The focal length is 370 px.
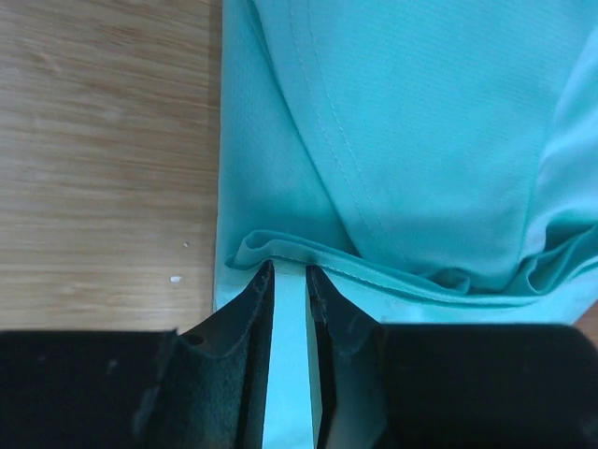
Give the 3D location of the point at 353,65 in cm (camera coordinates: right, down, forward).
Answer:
(1.9, -5.6, 12.7)

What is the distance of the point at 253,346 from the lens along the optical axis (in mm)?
70

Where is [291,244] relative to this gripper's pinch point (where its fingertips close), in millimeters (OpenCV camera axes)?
(0, -11, 1)

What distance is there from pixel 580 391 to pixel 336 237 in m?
0.132

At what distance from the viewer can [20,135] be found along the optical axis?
10.8cm

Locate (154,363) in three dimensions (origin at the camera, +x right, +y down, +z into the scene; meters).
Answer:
(-0.013, 0.012, 0.032)

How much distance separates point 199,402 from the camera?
0.143ft

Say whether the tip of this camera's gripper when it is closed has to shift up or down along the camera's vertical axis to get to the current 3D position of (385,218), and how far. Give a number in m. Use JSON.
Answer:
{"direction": "up", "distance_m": 0.022}

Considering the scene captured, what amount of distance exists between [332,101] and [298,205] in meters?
0.043

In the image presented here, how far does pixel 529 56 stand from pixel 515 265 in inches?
3.96

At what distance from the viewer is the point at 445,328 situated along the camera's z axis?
35 millimetres

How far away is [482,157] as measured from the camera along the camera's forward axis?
0.159 m

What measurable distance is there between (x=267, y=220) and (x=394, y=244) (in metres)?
0.060

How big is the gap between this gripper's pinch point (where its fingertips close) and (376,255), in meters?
0.043

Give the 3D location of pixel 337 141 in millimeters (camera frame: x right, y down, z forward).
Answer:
(14, -32, 140)

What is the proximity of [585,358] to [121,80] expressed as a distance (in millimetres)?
122

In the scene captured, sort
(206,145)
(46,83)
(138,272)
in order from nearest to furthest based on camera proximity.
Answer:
(46,83)
(206,145)
(138,272)

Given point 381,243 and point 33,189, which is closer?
point 33,189

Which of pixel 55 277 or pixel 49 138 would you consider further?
pixel 55 277

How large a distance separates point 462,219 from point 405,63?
78 mm

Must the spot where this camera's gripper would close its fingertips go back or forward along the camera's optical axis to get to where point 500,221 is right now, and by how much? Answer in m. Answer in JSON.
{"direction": "forward", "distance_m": 0.026}

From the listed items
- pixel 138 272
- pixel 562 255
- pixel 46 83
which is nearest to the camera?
pixel 46 83

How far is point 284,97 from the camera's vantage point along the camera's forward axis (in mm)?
129

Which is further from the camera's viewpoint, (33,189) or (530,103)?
(530,103)

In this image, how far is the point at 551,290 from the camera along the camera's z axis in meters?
0.202

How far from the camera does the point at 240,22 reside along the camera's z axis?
110 millimetres

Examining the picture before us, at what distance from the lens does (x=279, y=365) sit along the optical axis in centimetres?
20.3
